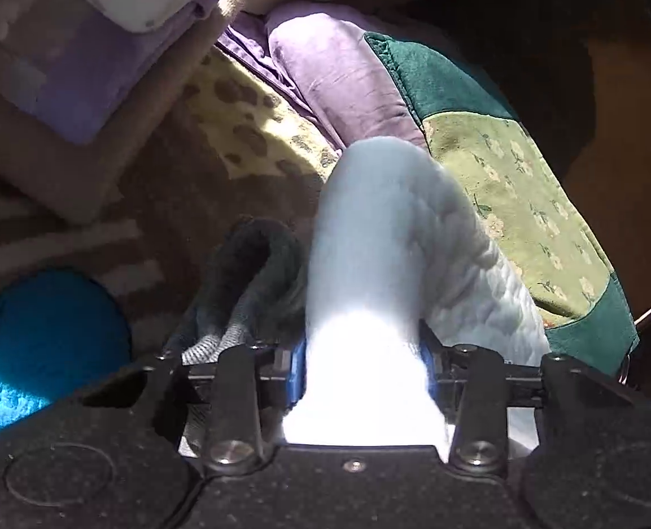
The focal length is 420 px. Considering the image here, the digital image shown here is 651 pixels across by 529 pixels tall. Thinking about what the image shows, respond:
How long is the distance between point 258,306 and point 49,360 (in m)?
0.08

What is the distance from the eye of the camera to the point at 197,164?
0.23 m

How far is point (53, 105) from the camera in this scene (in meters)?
0.11

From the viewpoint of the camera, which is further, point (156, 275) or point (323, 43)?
point (323, 43)

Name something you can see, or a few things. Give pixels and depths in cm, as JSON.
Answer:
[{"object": "blue towel", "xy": [14, 353], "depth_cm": 11.3}]

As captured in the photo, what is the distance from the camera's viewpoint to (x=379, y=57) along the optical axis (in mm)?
359

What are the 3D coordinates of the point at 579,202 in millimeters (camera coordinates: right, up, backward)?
(369, 86, -530)

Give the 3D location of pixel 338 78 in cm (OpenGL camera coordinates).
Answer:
(1.0, 15.8, -33.5)

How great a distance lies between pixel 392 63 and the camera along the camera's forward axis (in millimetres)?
363

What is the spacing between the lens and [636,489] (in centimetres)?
4.3

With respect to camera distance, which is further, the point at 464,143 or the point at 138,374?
the point at 464,143

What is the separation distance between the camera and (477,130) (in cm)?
38.7

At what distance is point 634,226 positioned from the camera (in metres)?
0.50

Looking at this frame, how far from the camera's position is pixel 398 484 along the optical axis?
56mm

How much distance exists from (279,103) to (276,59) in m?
0.05

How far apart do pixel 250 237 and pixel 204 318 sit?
3.5 centimetres

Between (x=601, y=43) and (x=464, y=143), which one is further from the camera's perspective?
(x=601, y=43)

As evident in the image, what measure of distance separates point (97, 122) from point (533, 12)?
2.165 feet
